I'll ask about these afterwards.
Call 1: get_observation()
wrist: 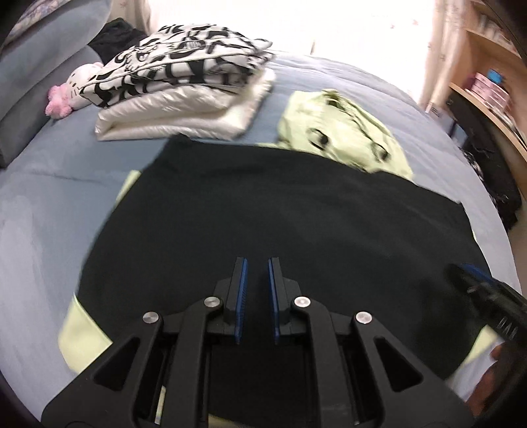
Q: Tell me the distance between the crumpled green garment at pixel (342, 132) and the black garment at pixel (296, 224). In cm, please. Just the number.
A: 23.9
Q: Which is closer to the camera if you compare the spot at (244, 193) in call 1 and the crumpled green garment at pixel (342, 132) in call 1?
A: spot at (244, 193) in call 1
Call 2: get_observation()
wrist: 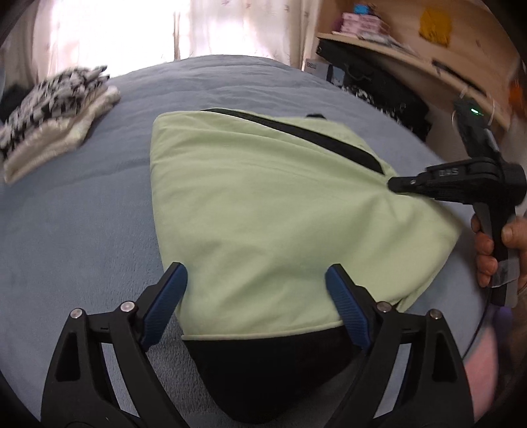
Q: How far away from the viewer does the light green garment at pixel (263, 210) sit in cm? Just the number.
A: 14.1
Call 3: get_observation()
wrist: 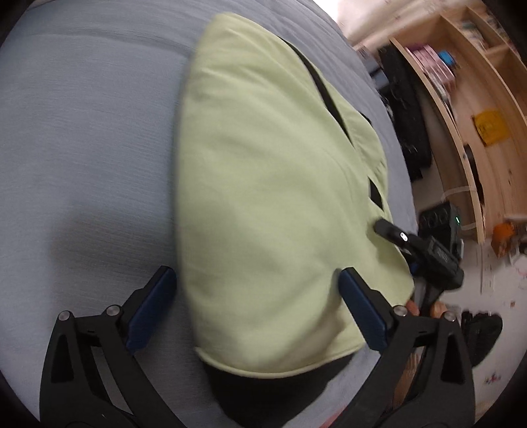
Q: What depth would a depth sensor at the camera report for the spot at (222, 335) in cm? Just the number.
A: 7.6
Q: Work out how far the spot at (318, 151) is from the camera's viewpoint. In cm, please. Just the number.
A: 13.0
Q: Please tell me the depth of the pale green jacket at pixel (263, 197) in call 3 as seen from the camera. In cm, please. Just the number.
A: 9.7
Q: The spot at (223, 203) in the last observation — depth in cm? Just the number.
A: 8.9
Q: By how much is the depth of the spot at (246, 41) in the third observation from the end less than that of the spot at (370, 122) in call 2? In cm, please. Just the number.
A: 19.0
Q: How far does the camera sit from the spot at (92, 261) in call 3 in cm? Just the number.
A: 8.2
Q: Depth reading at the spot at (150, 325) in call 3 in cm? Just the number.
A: 7.3
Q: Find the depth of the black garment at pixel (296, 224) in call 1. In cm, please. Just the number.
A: 19.7
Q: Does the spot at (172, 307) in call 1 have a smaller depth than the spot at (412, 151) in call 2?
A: yes
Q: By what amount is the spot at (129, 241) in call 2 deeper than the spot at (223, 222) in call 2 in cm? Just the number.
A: 3.8
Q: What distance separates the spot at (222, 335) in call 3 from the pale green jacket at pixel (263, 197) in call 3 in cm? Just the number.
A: 6.7
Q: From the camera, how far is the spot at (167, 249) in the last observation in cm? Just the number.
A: 11.2
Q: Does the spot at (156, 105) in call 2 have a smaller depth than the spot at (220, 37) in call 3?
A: no
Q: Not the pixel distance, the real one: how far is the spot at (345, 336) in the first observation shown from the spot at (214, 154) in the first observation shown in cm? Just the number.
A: 23.0
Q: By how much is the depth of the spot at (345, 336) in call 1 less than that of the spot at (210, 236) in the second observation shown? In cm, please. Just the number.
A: 6.1
